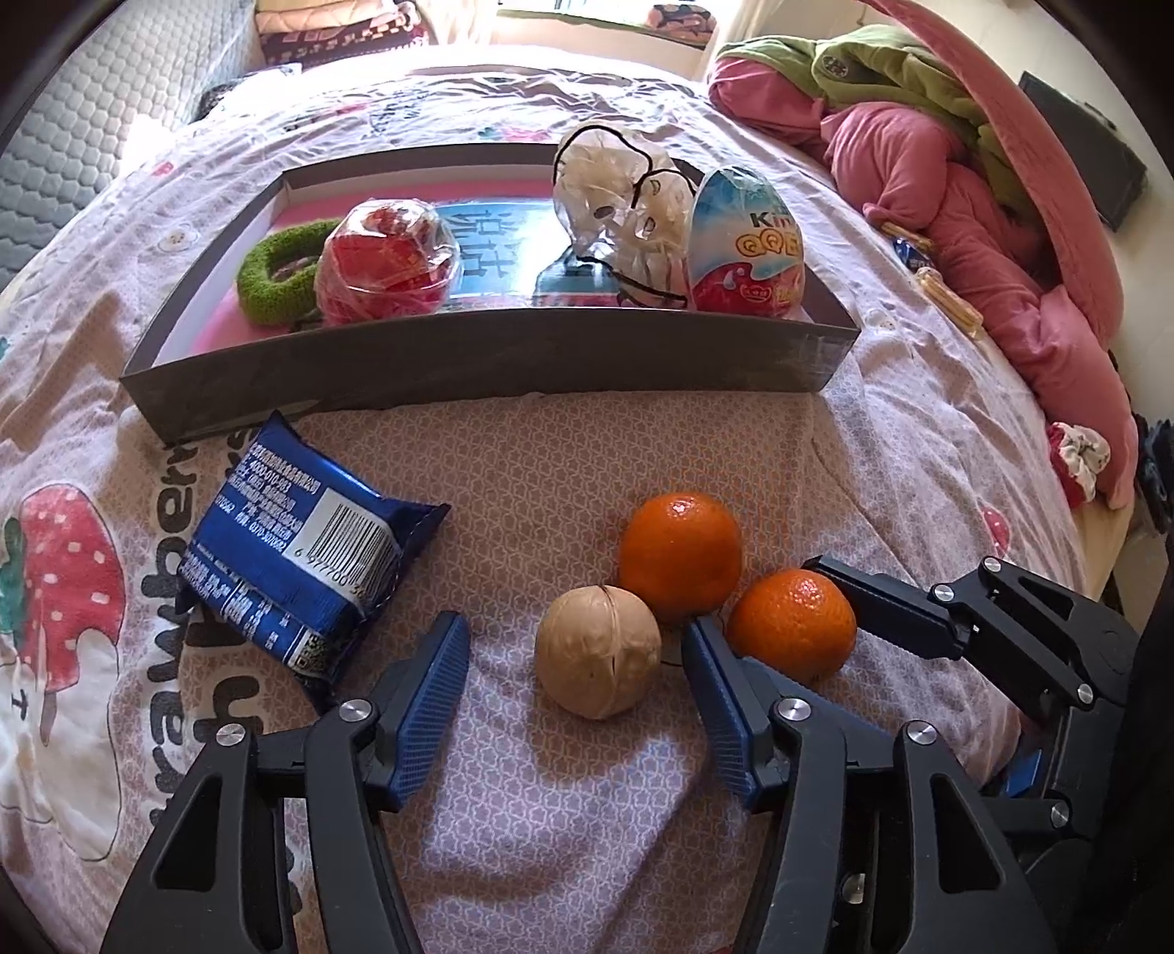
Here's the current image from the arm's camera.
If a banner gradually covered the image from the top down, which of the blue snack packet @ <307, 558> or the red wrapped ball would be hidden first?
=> the red wrapped ball
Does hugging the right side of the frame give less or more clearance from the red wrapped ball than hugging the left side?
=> more
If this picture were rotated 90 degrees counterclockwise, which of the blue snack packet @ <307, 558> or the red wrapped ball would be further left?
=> the red wrapped ball
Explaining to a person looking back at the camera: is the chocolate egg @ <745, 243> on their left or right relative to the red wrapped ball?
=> left
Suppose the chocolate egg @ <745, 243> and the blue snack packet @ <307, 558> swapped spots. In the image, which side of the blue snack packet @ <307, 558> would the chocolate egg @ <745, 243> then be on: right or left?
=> left
